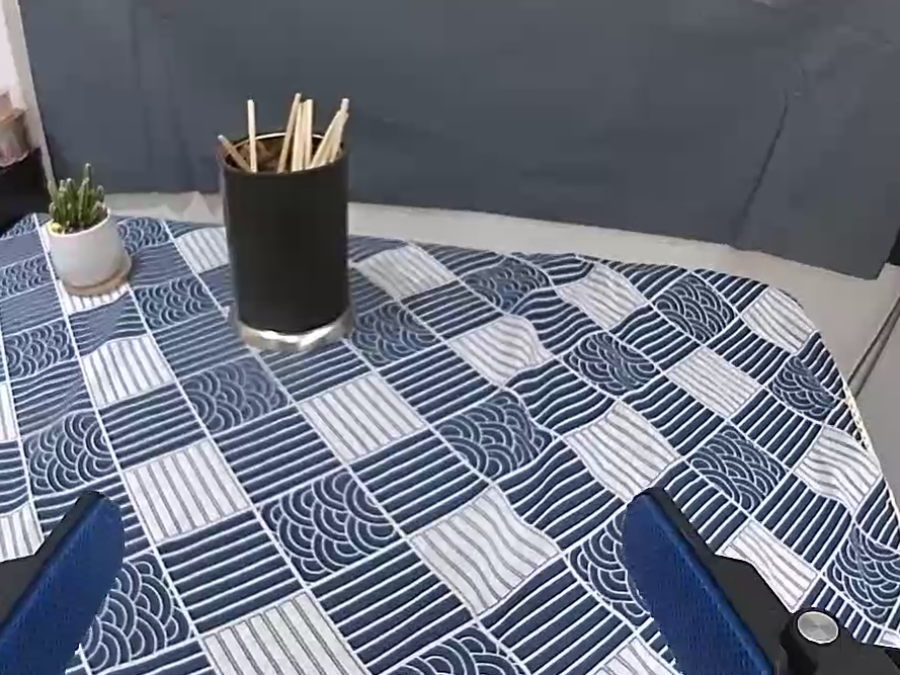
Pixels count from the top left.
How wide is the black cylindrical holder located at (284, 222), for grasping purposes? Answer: 9.8 cm
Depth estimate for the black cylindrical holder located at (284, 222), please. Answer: 48.2 cm
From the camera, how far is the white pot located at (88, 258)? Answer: 59.2 cm
